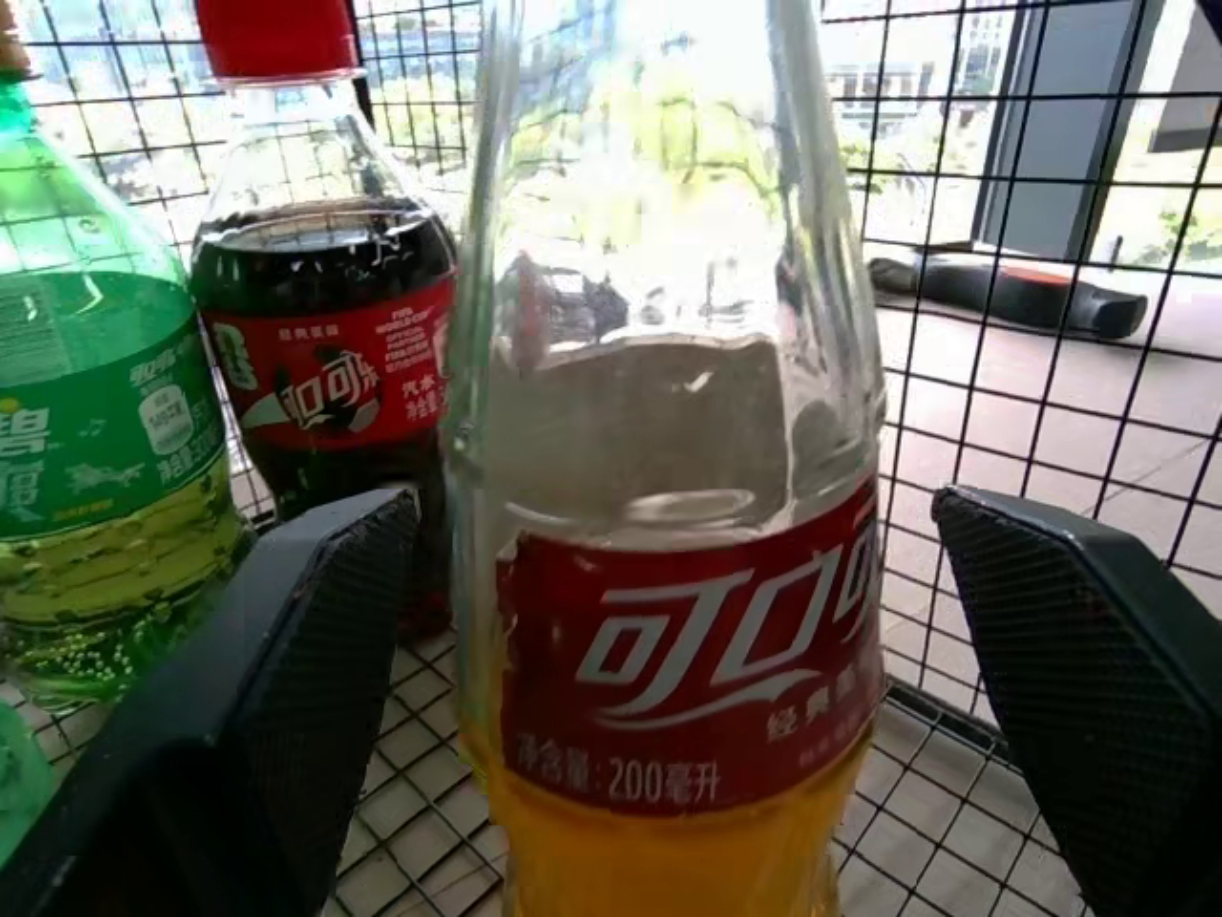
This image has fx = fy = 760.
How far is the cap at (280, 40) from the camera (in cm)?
14.6
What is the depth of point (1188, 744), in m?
0.058
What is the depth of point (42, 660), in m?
0.167
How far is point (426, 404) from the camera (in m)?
0.179
